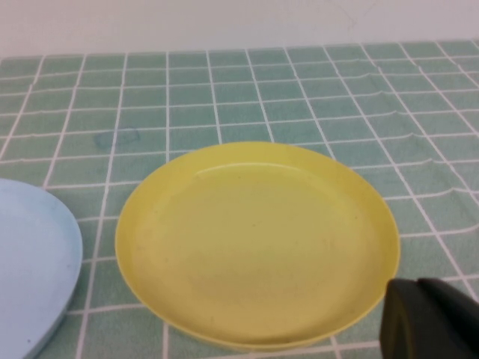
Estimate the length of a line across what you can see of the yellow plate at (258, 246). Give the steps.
Real span ≈ 18.6 cm
Edges: (115, 246), (399, 246)
Span in the image = 399 - 115 = 284 px
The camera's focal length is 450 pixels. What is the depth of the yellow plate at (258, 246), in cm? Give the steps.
Distance from the camera = focal length * real span / span in the image = 450 * 18.6 / 284 = 29.5 cm
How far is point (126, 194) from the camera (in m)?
0.353
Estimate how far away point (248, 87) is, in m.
0.471
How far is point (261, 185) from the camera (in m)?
0.363
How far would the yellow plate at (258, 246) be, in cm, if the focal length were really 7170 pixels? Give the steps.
Distance from the camera = focal length * real span / span in the image = 7170 * 18.6 / 284 = 469.6 cm
